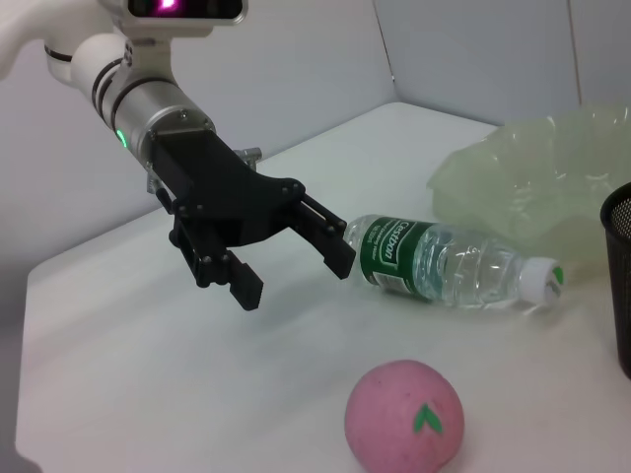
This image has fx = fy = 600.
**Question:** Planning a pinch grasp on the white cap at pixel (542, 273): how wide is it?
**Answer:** 1.2 inches

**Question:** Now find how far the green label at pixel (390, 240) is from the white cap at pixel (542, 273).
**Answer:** 4.7 inches

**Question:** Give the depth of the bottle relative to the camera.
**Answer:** 17.4 inches

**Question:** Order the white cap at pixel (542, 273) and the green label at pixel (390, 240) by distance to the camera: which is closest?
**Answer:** the white cap

